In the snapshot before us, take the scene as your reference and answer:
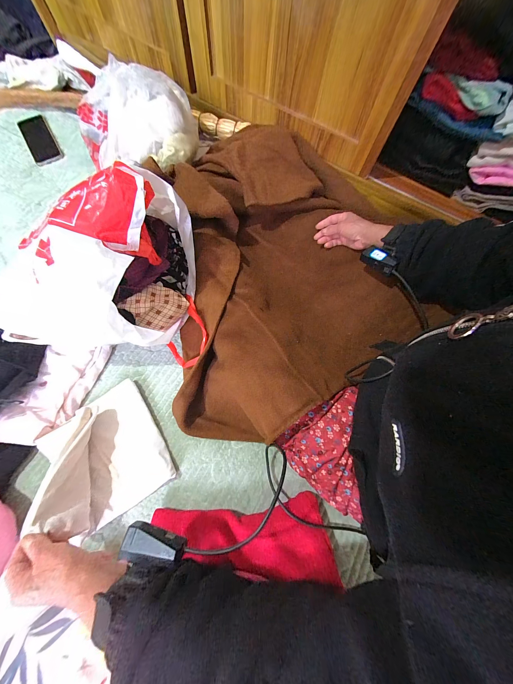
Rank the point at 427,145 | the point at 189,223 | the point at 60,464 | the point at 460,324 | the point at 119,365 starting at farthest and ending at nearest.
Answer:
the point at 427,145, the point at 119,365, the point at 189,223, the point at 60,464, the point at 460,324

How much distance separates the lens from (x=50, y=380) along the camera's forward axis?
435mm

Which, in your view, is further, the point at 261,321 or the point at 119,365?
the point at 119,365

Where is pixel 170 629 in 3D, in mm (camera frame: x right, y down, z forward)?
(-72, 241, 191)

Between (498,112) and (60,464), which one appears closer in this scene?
(60,464)

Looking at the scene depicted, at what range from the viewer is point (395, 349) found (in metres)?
0.346

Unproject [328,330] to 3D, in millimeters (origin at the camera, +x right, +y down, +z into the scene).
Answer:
(162, -26, 512)

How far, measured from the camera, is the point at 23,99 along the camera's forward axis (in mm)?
625

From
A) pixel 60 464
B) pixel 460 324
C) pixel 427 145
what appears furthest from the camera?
pixel 427 145

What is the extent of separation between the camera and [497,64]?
0.417m

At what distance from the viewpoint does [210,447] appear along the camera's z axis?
0.438m

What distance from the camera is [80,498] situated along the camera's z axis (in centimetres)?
35.9

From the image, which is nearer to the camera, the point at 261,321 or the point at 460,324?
the point at 460,324

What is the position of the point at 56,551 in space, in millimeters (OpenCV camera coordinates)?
(-236, 247, 269)

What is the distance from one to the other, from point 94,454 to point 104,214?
1.355ft

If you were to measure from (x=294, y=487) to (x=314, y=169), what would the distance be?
2.539ft

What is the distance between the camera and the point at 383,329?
0.468 metres

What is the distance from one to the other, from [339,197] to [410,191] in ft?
0.592

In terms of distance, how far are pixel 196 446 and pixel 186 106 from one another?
0.756 m

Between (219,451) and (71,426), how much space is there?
28.2cm

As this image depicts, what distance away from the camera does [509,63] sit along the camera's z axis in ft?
1.360

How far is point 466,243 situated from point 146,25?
0.993m

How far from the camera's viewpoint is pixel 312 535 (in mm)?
360
